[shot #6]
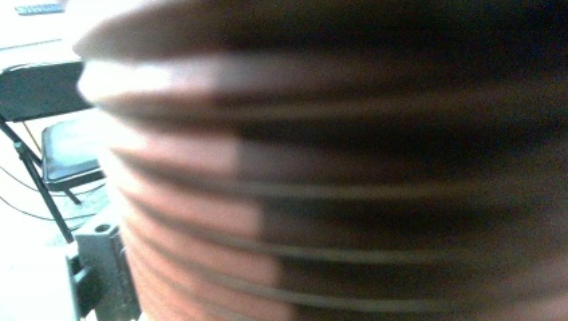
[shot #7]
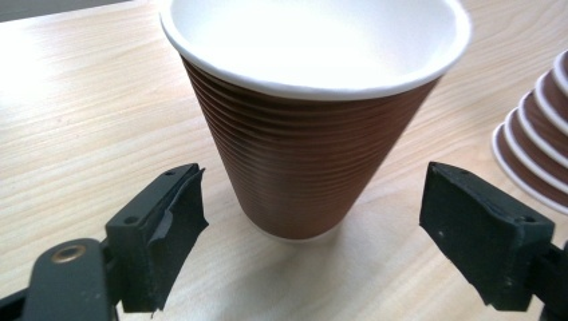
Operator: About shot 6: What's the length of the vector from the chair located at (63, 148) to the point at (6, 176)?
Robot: Around 44.2 centimetres
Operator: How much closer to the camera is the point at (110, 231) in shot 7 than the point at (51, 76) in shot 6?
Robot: 65.7 centimetres
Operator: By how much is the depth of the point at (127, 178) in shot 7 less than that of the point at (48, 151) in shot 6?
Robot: 79.3 centimetres
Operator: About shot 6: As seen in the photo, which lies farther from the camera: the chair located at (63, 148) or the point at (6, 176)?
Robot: The point at (6, 176)
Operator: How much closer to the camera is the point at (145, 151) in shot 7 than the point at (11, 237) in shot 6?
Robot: 96.5 centimetres
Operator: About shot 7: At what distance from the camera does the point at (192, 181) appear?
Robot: Around 8.8 centimetres
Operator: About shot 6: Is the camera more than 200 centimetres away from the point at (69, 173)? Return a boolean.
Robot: False
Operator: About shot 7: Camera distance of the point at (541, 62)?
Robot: Around 27.8 centimetres
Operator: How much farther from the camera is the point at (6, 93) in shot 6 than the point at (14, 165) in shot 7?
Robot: 52.8 centimetres
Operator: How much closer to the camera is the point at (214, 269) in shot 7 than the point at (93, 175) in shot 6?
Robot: 77.4 centimetres
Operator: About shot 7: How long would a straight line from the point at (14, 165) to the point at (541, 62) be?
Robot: Around 43.8 centimetres
